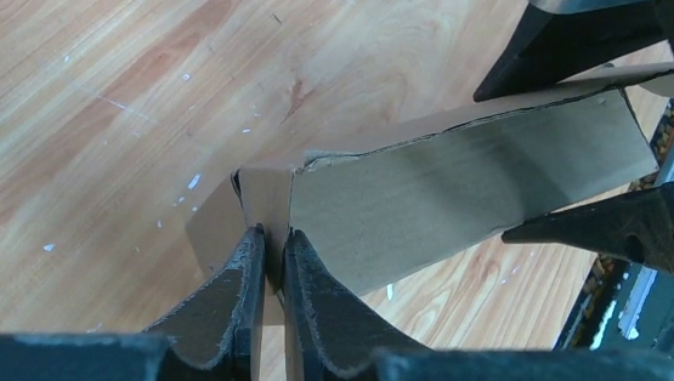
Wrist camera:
Q: For this image, determine the depth of pixel (513, 61). [centimetres] No need to be exact. Say it as you would aloud.
A: nineteen centimetres
Q: For this image, determine the depth of pixel (409, 303). [centimetres] No need to be exact. Say it as you would aloud.
A: twenty-eight centimetres
Q: For this image, determine the depth of pixel (23, 87). [centimetres] No need to be exact. Say it as you would aloud.
A: twenty-two centimetres
